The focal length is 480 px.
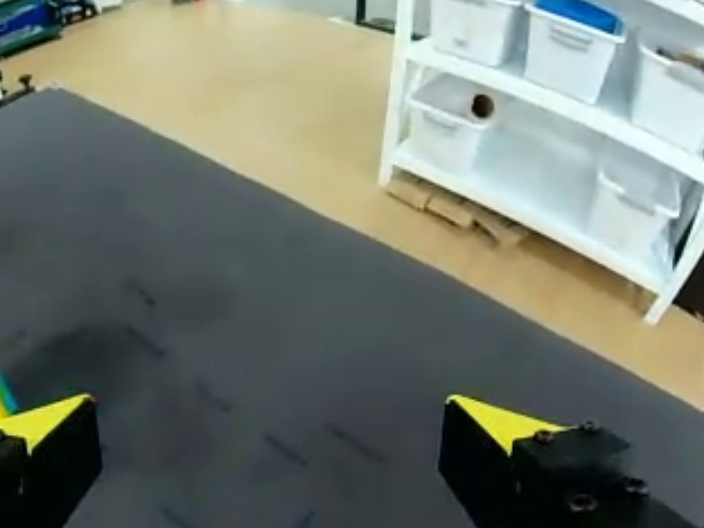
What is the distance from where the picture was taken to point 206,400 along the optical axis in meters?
0.317

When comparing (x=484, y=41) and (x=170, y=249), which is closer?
(x=170, y=249)

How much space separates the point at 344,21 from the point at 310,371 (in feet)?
11.233

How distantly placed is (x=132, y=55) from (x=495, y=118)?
2321 mm

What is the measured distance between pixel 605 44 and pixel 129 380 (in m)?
1.277

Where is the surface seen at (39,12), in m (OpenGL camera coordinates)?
(-2.278, 1.881, -2.627)

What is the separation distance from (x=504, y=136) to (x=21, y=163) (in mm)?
1631

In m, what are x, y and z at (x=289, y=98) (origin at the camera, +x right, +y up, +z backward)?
(-0.291, 0.807, -2.214)

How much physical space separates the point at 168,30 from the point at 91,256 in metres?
3.163

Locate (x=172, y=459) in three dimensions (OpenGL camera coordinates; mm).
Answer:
(-114, -131, -281)

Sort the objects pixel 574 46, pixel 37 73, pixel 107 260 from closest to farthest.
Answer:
pixel 107 260 < pixel 574 46 < pixel 37 73

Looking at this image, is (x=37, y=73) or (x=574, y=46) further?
(x=37, y=73)

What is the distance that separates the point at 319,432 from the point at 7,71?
132.18 inches

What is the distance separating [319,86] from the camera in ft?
7.629

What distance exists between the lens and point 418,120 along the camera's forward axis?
5.032ft

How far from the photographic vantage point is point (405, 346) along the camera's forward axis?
369 mm

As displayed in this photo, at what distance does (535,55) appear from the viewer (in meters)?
1.168

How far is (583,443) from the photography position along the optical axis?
7.9 centimetres

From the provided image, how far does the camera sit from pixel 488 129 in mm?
1452

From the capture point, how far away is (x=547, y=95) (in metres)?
1.187

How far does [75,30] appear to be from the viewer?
2975 millimetres

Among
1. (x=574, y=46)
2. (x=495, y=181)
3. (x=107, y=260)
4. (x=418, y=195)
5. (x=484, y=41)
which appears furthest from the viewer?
(x=418, y=195)

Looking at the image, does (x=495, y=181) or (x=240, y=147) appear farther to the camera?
(x=240, y=147)
